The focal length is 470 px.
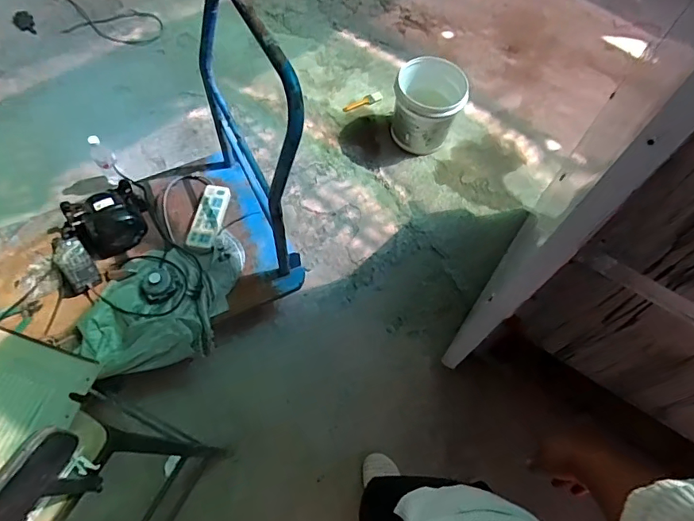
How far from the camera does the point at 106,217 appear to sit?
131.6 cm

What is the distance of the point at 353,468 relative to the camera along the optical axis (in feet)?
4.607

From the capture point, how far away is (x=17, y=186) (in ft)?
5.849

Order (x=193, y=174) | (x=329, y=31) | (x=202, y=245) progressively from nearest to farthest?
(x=202, y=245)
(x=193, y=174)
(x=329, y=31)

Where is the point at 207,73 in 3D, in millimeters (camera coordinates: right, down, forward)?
(-359, -482, 1213)

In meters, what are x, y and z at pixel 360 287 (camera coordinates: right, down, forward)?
(0.047, 0.092, 1.579)

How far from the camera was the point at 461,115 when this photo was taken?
6.240 feet

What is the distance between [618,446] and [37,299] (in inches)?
64.16

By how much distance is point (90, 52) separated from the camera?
1.975 meters

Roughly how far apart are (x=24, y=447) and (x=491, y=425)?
124.3 centimetres

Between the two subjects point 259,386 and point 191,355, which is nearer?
point 191,355

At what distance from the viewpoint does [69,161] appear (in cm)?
181.3

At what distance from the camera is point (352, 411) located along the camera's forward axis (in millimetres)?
1467

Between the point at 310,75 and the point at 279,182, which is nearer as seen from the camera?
the point at 279,182

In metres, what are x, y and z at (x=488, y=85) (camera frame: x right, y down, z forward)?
(0.614, -0.758, 2.040)

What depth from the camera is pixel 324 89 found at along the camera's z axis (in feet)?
6.333

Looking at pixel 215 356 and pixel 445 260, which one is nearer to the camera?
pixel 215 356

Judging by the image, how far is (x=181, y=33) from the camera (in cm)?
200.0

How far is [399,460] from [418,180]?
3.190 ft

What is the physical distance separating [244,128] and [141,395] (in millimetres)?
1017

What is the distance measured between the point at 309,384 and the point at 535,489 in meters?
0.716

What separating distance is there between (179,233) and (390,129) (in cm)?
91.8

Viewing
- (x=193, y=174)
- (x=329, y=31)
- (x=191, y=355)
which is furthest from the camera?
(x=329, y=31)
